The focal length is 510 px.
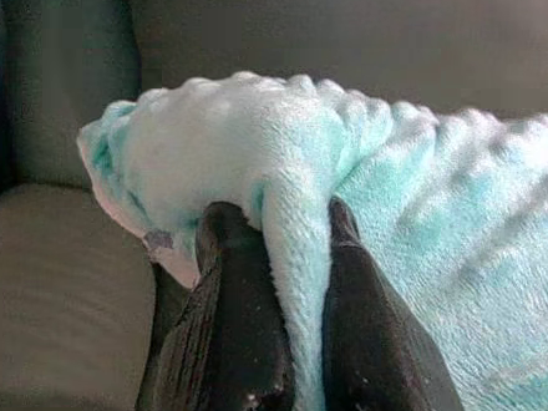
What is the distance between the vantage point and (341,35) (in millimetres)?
475

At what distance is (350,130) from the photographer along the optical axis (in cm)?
12.0

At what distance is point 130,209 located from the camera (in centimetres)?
13.9

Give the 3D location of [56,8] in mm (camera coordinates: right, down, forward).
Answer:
(-240, -218, 541)

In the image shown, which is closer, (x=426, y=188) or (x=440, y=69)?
(x=426, y=188)

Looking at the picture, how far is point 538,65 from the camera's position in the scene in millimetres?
535

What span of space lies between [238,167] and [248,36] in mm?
421

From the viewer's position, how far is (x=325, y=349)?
0.209ft

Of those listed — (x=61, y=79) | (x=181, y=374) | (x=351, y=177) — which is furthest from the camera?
(x=61, y=79)

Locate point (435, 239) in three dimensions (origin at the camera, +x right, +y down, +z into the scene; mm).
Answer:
(35, 7, 113)

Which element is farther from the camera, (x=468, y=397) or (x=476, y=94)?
(x=476, y=94)

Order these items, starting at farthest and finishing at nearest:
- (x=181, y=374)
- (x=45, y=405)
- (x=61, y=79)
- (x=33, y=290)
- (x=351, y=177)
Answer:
(x=61, y=79), (x=33, y=290), (x=45, y=405), (x=351, y=177), (x=181, y=374)

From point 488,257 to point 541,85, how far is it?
0.517 meters

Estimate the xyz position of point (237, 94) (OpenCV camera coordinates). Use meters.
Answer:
(-0.008, -0.025, 0.111)

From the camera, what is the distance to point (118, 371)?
1.571ft

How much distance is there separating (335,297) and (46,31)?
583 millimetres

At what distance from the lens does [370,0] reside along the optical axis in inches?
18.49

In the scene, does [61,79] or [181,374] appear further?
[61,79]

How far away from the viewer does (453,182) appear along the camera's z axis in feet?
0.421

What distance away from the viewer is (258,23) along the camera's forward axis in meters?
0.476

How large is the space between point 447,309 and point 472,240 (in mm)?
22

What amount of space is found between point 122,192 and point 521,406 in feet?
0.351
